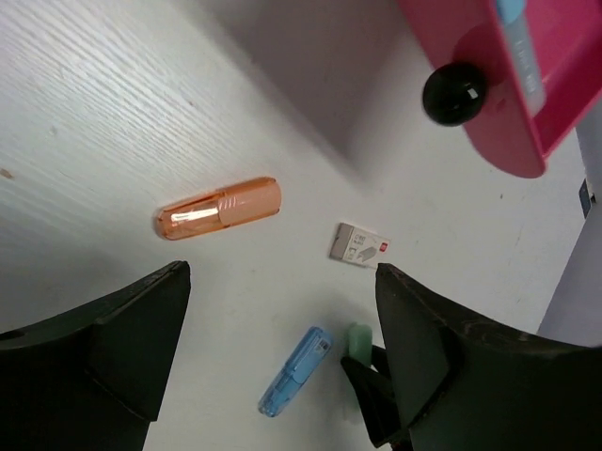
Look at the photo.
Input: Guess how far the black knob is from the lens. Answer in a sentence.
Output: Seen from the camera, the black knob lies at a depth of 176 mm.
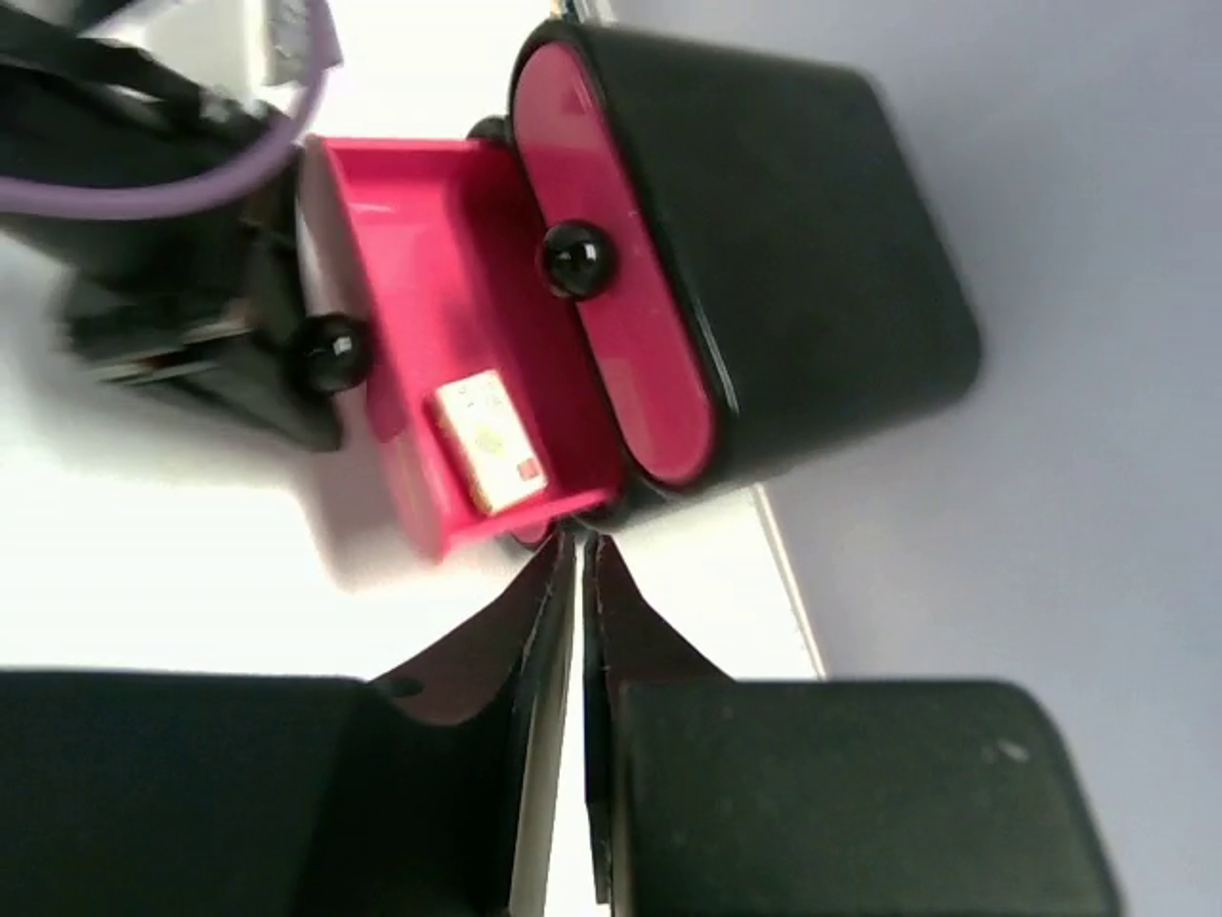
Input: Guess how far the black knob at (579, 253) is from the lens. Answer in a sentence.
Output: Seen from the camera, the black knob at (579, 253) lies at a depth of 276 mm.
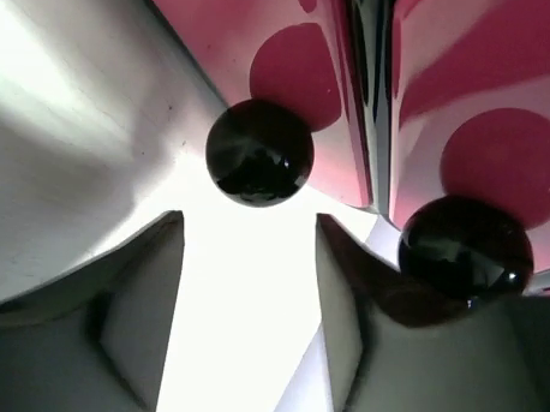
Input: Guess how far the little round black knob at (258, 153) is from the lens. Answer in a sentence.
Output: Seen from the camera, the little round black knob at (258, 153) lies at a depth of 118 mm.
